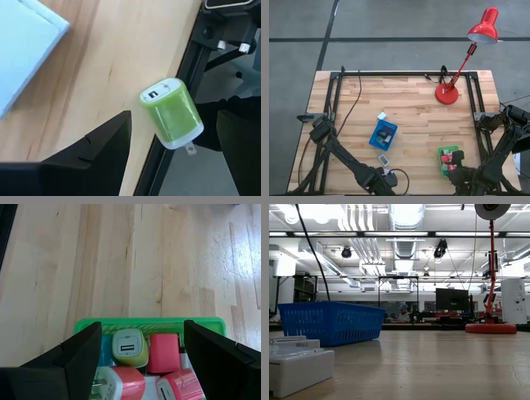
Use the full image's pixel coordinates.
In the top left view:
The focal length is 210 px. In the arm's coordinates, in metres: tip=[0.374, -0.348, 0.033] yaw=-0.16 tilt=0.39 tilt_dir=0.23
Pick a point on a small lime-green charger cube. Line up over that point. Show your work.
Small lime-green charger cube: at (171, 113)
Going straight down, the gripper lands at: (166, 110)
Error right in the image ≈ 0.002 m
Error up in the image ≈ -0.003 m
Image right, in the arm's axes = (cos(yaw), sin(yaw)) = (cos(-0.16), sin(-0.16)) = (0.987, -0.159)
Image up, in the arm's axes = (-sin(yaw), cos(yaw)) = (0.159, 0.987)
Move = error right × image right + error up × image up = 0.002 × (0.987, -0.159) + (-0.003) × (0.159, 0.987) = (0.001, -0.003) m
New position = tip + move = (0.374, -0.348) + (0.001, -0.003) = (0.375, -0.351) m
Length of the move = √(0.001² + (-0.003)²) = 0.003 m
Already lined up (within 0.02 m)? 0.003 < 0.02, so yes
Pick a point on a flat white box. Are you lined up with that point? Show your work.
Flat white box: at (2, 47)
Going straight down, the gripper lands at: (166, 110)
Error right in the image ≈ -0.078 m
Error up in the image ≈ 0.037 m
Image right, in the arm's axes = (cos(yaw), sin(yaw)) = (cos(-0.16), sin(-0.16)) = (0.987, -0.159)
Image up, in the arm's axes = (-sin(yaw), cos(yaw)) = (0.159, 0.987)
Move = error right × image right + error up × image up = -0.078 × (0.987, -0.159) + 0.037 × (0.159, 0.987) = (-0.071, 0.049) m
New position = tip + move = (0.374, -0.348) + (-0.071, 0.049) = (0.303, -0.299) m
Length of the move = √((-0.071)² + 0.049²) = 0.086 m
Lined up (within 0.02 m)? 0.086 ≥ 0.02, so no
